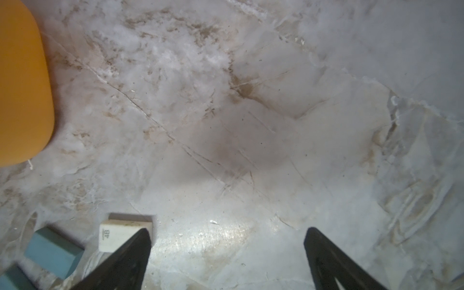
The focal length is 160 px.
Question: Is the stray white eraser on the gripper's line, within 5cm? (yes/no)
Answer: no

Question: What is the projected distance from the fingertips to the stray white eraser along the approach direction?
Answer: Something like 3.3cm.

